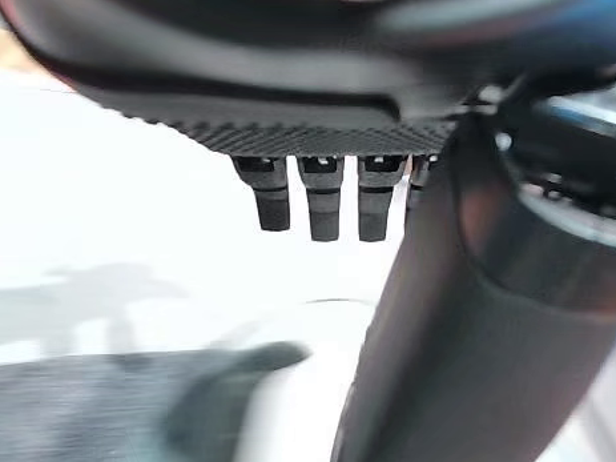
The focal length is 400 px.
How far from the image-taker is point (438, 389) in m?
0.066

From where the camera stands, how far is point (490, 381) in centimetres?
6.1

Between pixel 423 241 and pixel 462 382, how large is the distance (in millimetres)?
24

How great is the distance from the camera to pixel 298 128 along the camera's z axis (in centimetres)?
7.6

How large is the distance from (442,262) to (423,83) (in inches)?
1.04

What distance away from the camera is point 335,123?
7.1 centimetres

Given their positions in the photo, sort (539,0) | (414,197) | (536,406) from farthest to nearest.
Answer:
(414,197) → (536,406) → (539,0)

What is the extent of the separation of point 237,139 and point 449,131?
0.140 feet

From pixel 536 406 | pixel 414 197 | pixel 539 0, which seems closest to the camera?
pixel 539 0

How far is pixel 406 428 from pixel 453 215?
4.5cm

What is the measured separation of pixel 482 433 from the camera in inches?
2.71

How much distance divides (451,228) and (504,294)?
1.2 centimetres

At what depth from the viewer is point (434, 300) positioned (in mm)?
61

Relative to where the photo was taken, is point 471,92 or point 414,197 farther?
point 414,197

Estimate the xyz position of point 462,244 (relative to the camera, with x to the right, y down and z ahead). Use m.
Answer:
(0.022, 0.002, 0.054)

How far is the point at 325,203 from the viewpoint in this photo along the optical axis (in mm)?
163

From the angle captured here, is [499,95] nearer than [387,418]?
Yes

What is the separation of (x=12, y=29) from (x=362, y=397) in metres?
0.088

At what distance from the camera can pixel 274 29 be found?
2.05 inches

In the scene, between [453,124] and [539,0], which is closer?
[539,0]

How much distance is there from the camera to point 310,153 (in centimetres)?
9.0

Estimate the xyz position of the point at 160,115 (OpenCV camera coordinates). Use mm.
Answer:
(-25, -20, 75)

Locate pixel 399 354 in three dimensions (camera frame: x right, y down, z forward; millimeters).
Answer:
(17, 23, 72)
